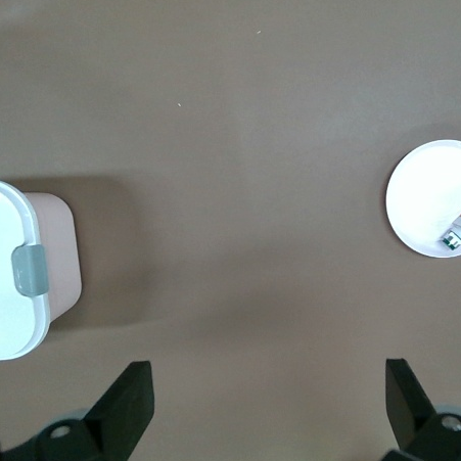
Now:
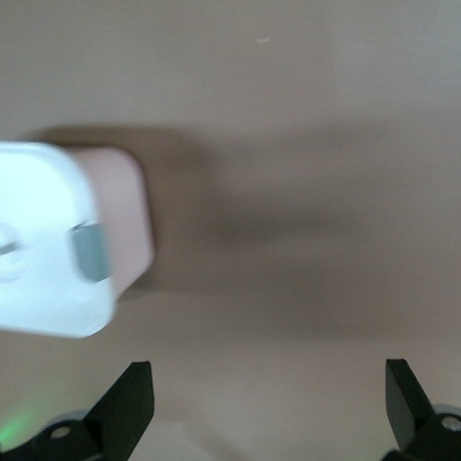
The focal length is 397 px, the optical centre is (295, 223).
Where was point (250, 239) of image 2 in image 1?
[174, 265]
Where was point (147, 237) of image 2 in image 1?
[77, 273]
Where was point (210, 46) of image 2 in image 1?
[136, 110]
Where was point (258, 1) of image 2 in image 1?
[173, 78]
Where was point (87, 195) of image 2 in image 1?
[32, 219]
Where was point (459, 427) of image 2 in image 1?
on the gripper
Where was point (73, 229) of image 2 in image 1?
[18, 247]
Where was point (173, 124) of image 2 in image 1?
[103, 172]
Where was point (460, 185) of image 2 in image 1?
[334, 202]
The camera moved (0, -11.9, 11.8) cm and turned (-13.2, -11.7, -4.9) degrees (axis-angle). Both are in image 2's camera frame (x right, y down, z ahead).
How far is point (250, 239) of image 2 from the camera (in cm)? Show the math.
In image 1: (174, 265)
Lens distortion: small
With the camera's turn undone = (174, 265) rotated by (13.2, 11.7, 4.9) degrees = (259, 166)
Shift in y = 166 - 239 = -73 px
Pixels from centre = 166 - 223 = -57 px
Depth = (focal length · move down - pixels from centre · move ahead) / shift = (397 · (-11.9) - (-57) · 11.8) / (-73) = (-4724.3 - (-672.6)) / (-73) = -4051.7 / (-73) = 55.5 cm
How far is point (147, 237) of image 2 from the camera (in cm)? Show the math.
In image 1: (77, 273)
Lens distortion: small
With the camera's turn undone = (77, 273) rotated by (13.2, 11.7, 4.9) degrees = (173, 167)
Shift in y = 167 - 237 = -70 px
Pixels from centre = 167 - 223 = -56 px
Depth = (focal length · move down - pixels from centre · move ahead) / shift = (397 · (-11.9) - (-56) · 11.8) / (-70) = (-4724.3 - (-660.8)) / (-70) = -4063.5 / (-70) = 58.0 cm
